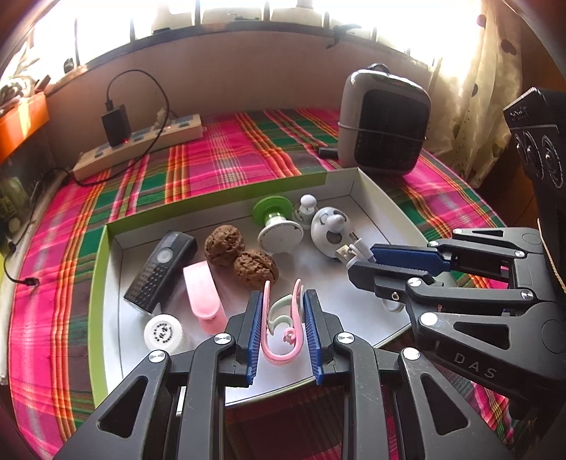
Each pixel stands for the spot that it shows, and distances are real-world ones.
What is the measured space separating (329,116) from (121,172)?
0.421 meters

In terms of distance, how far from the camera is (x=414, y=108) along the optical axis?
0.181 m

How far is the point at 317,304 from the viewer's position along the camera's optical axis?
0.101 meters

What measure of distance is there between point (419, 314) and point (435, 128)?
0.739 m

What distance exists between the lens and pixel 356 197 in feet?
0.693

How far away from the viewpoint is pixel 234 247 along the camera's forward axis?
0.144 metres

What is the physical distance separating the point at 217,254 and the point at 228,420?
0.351 feet

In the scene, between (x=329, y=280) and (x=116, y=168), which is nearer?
(x=329, y=280)

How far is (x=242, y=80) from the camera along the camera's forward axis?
356mm

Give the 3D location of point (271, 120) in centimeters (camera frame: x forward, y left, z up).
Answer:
(37.4, 2.1, 23.0)

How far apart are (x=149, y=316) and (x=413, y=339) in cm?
17.3

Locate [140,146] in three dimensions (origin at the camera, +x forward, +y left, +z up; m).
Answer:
(0.270, 0.225, 0.150)

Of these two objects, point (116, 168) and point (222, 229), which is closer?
point (222, 229)

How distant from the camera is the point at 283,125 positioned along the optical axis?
1.177ft

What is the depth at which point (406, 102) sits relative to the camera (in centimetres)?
17.8

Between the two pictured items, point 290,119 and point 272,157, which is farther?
point 290,119

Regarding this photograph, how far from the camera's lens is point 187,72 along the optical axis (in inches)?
11.89

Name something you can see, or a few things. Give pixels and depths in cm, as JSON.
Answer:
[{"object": "pink clip", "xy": [281, 350], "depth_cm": 11.9}, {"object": "pink case", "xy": [205, 297], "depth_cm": 11.6}, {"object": "tray", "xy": [105, 311], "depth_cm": 10.6}]
